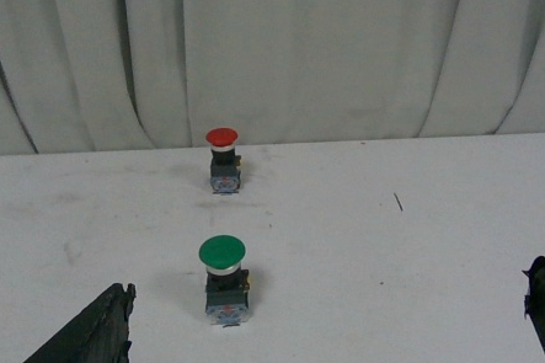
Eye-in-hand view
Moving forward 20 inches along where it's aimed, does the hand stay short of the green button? no
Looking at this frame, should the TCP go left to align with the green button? yes
